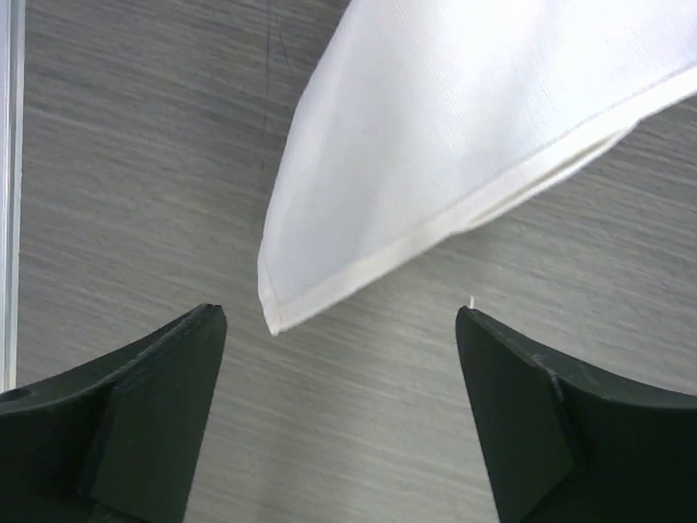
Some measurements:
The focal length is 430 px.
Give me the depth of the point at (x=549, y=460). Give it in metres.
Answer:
~0.083 metres
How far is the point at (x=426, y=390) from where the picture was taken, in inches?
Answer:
~9.3 inches
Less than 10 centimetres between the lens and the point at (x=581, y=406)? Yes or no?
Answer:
Yes
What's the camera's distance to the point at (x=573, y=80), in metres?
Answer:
~0.179 metres
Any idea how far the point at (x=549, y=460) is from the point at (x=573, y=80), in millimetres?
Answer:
~161 millimetres
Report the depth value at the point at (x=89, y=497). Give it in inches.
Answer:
~2.8 inches
